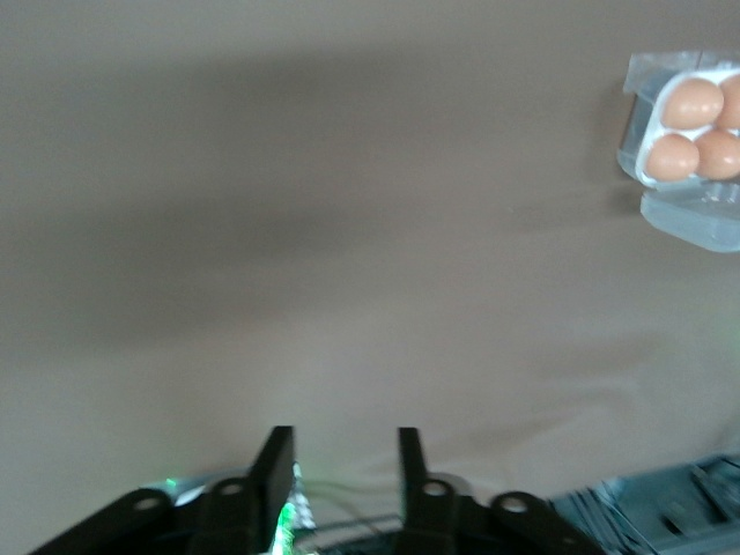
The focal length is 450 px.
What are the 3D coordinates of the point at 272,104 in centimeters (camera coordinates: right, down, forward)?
(-7.7, -13.6, 34.0)

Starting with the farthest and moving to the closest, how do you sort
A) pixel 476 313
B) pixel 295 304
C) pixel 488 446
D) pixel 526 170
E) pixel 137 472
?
pixel 488 446, pixel 137 472, pixel 476 313, pixel 295 304, pixel 526 170

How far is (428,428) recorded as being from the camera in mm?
612

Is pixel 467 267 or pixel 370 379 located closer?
pixel 467 267

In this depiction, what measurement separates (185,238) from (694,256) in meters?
0.564

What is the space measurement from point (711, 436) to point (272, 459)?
0.955 metres

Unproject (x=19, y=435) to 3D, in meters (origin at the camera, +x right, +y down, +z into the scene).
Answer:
(-0.377, 0.162, 0.473)

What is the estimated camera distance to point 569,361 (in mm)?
593

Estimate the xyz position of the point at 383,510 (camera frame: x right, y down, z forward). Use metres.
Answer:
(0.015, 0.365, 0.714)

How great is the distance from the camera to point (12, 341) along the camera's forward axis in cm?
40.8

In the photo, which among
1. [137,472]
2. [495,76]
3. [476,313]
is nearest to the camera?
[495,76]

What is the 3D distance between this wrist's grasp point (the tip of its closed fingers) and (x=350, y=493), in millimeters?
562

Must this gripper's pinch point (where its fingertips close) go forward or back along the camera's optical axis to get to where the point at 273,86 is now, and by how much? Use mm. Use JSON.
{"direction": "forward", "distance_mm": 169}

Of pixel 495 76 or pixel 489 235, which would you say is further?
pixel 489 235

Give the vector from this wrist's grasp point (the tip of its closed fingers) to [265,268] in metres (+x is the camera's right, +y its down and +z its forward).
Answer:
(-0.091, -0.075, 0.255)

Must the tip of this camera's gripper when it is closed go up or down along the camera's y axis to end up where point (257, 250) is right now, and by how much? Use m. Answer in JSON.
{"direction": "up", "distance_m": 0.092}

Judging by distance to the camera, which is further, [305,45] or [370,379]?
[370,379]

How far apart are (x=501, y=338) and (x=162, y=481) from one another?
46.0 centimetres

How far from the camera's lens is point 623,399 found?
0.674m

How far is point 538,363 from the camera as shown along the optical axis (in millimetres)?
582

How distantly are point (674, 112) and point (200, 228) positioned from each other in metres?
0.412

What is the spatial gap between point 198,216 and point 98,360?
0.627ft

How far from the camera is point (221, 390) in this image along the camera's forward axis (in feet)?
1.624

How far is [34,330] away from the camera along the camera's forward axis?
406 millimetres

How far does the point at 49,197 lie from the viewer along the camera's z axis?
34.4 cm

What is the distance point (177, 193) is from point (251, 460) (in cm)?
36.9

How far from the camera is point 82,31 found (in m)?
0.291
